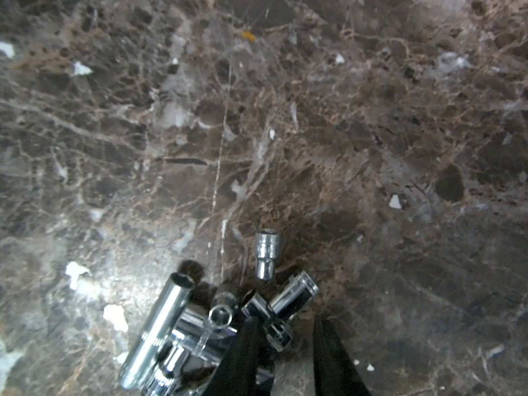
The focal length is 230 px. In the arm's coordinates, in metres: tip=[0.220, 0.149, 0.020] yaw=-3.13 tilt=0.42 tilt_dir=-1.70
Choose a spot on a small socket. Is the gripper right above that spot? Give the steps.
Small socket: pixel (279, 332)
Spot straight below the gripper: (283, 318)
Gap right in the picture ~ -0.001 m
Gap up in the picture ~ -0.006 m
Picture right, in the arm's axes = (cos(yaw), sin(yaw)) = (cos(-3.13), sin(-3.13)) = (-1.000, -0.012)
Picture up, in the arm's axes = (-sin(yaw), cos(yaw)) = (0.012, -1.000)
Move = gap right * picture right + gap up * picture up = -0.001 * (-1.000, -0.012) + (-0.006) * (0.012, -1.000) = (0.001, 0.006) m
Target = tip + move = (0.220, 0.149) + (0.001, 0.006) = (0.221, 0.155) m
Length of the move = sqrt(0.001**2 + 0.006**2) = 0.006 m
Lined up (within 0.02 m)? 0.006 < 0.02, so yes
